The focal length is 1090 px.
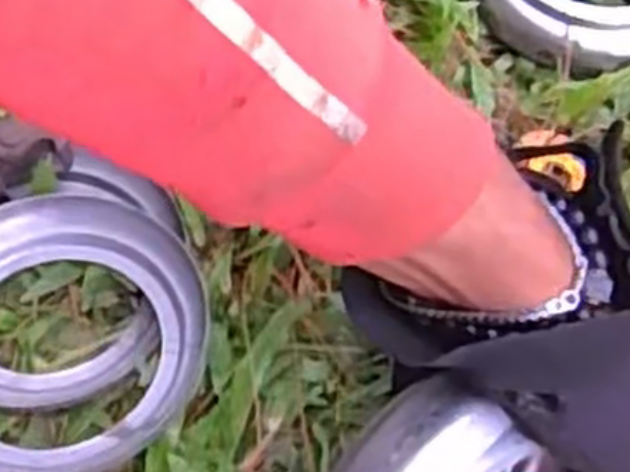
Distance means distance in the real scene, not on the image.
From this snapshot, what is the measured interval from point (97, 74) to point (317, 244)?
100mm

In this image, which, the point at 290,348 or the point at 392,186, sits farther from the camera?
the point at 290,348

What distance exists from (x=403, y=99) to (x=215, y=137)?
0.05m

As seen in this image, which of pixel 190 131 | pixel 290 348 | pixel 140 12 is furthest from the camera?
pixel 290 348

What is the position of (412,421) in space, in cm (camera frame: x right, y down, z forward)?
(3.3, 6.2, 38.0)

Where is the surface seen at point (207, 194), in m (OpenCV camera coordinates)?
(-0.029, -0.011, 0.295)

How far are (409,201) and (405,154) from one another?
17 millimetres

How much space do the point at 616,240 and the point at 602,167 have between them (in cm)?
2.4

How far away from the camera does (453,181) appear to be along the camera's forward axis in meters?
0.30

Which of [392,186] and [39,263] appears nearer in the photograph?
[392,186]

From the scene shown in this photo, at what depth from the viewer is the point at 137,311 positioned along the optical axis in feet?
1.68

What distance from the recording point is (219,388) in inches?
18.81

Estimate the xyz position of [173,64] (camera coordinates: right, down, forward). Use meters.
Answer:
(-0.033, -0.040, 0.249)

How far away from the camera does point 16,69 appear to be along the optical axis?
0.25 meters

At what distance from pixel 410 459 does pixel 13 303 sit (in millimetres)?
213

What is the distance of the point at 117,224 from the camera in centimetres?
50.0

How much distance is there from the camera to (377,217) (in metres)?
0.30

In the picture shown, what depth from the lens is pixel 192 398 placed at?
46.4 centimetres

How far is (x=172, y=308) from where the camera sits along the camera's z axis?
0.49m

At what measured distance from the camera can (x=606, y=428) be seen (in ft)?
1.20

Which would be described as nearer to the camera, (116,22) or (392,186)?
(116,22)

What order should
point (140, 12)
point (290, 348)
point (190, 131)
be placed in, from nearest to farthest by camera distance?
point (140, 12), point (190, 131), point (290, 348)

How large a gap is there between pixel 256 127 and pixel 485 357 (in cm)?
12.2
